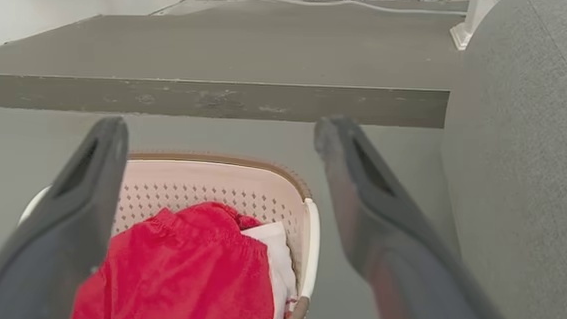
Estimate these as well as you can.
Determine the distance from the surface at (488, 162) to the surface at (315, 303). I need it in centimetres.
25.0
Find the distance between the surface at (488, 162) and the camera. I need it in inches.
17.5
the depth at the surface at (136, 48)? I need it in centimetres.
87.9
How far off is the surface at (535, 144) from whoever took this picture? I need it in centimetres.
37.7
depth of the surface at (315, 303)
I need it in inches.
22.9
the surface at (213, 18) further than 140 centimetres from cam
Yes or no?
no
